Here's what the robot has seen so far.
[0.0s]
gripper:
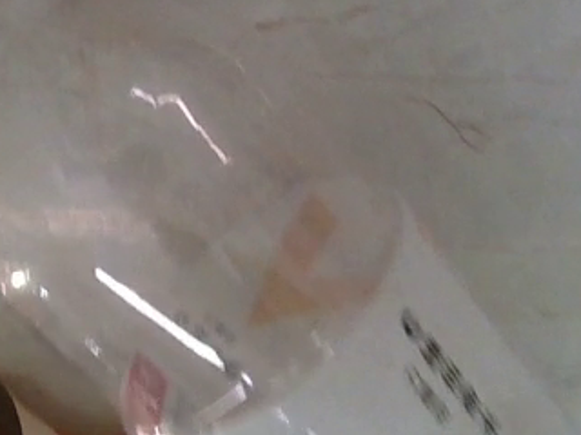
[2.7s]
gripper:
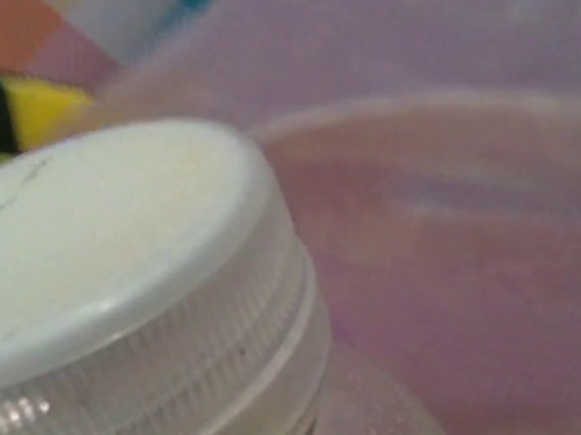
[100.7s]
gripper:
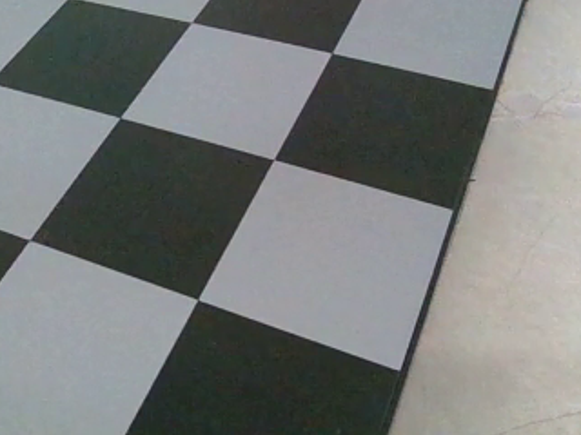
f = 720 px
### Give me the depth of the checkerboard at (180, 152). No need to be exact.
approximately 0.16 metres

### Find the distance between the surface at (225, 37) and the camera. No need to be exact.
approximately 0.19 metres

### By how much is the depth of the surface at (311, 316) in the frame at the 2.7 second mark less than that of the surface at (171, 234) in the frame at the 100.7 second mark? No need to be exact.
0.08 metres

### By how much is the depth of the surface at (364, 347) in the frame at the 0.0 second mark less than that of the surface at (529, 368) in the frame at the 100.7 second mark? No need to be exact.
0.07 metres

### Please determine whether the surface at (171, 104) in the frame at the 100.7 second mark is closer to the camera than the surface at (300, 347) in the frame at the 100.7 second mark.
no

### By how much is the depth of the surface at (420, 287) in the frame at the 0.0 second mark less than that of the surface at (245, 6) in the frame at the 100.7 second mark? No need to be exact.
0.08 metres

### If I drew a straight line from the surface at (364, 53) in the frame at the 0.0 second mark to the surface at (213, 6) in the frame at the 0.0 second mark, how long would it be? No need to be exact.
approximately 0.03 metres

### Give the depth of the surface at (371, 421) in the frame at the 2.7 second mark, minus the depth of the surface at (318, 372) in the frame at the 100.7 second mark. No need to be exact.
-0.06 metres

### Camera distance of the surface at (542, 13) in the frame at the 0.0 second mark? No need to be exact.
approximately 0.15 metres

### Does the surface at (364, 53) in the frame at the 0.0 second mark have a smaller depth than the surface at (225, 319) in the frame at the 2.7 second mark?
no

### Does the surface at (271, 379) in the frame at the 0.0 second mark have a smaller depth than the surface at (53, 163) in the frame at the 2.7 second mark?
no

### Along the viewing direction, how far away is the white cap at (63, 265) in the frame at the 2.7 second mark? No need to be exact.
approximately 0.06 metres

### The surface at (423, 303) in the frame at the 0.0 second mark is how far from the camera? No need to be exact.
approximately 0.12 metres

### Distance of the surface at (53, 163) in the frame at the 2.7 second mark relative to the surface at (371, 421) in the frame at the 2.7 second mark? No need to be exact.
approximately 0.04 metres

